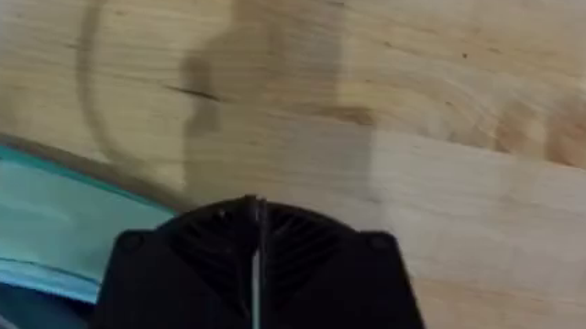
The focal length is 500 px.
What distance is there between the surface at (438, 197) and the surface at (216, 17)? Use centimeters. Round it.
17 cm.
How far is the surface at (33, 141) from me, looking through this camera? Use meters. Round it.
0.27 m.
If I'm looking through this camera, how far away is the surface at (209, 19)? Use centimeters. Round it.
27 cm.
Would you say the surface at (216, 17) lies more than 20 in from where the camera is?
No.
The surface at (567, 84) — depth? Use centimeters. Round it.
31 cm.
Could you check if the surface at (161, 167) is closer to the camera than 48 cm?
Yes.
